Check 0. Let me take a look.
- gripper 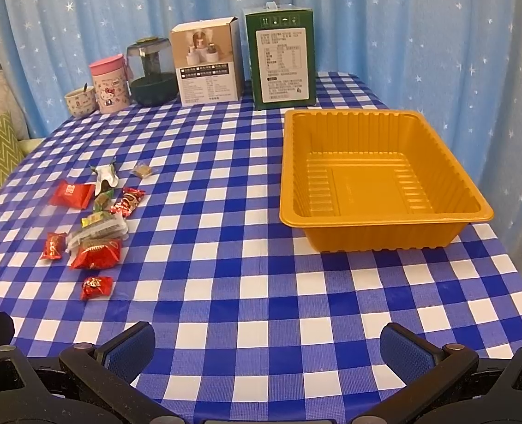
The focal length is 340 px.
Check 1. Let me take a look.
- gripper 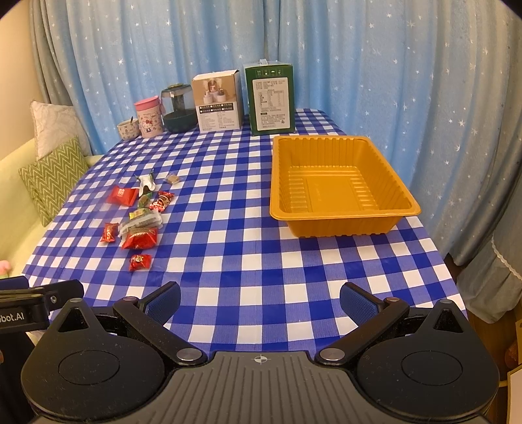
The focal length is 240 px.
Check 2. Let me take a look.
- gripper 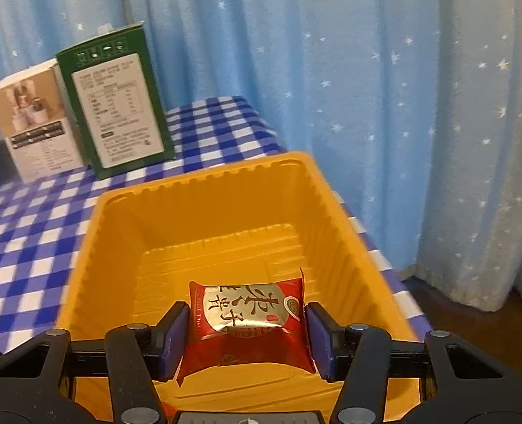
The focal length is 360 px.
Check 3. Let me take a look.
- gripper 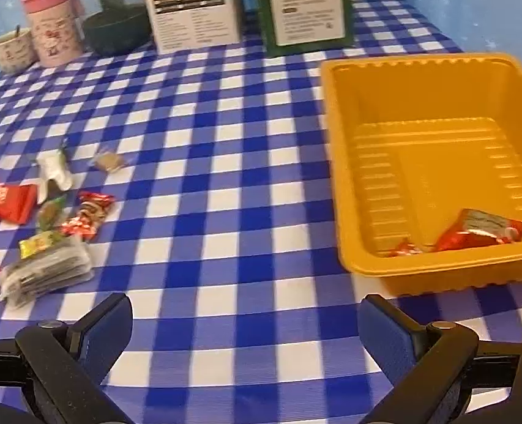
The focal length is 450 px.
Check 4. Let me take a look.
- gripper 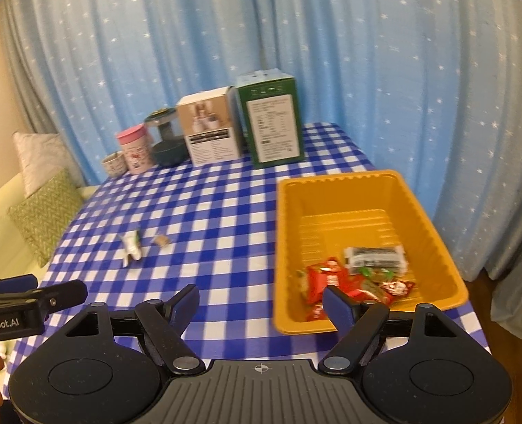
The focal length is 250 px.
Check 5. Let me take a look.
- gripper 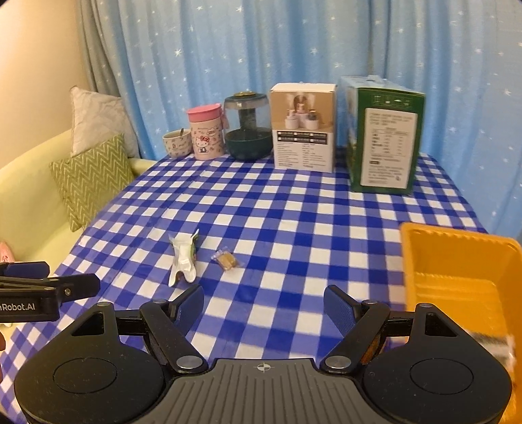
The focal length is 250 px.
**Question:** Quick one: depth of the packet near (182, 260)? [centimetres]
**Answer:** 33.2 cm

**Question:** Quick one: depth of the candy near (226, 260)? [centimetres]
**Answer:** 34.4 cm

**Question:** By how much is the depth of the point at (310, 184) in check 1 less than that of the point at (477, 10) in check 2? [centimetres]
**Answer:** 14.9 cm

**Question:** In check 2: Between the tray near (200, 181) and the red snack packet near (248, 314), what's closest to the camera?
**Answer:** the red snack packet

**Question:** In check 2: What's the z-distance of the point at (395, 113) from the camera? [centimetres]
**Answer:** 83.2 cm

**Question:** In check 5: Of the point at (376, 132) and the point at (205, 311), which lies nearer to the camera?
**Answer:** the point at (205, 311)

